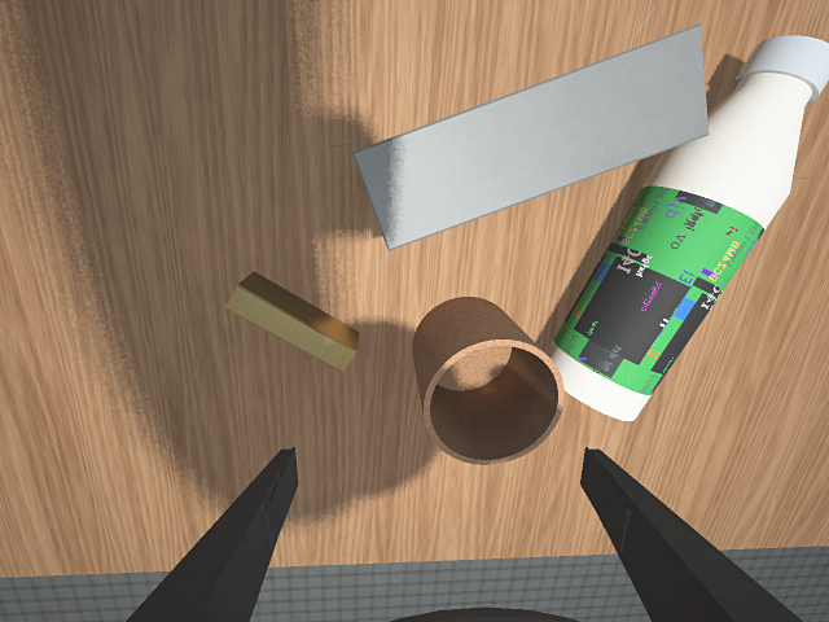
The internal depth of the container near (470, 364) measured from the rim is 6 cm.
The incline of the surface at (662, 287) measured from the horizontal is 29 degrees.
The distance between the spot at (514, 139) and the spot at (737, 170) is 9 cm.
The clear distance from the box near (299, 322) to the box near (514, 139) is 5 cm.
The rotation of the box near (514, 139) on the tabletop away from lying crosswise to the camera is 19 degrees.
